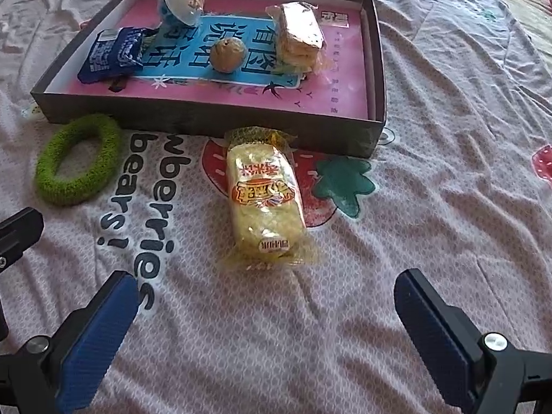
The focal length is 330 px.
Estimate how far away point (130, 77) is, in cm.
29.1
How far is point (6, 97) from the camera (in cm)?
28.0
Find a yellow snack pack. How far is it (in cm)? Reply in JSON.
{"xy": [270, 230], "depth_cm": 17.1}
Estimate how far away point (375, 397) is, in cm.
13.6
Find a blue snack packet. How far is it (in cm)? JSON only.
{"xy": [116, 49], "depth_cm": 27.9}
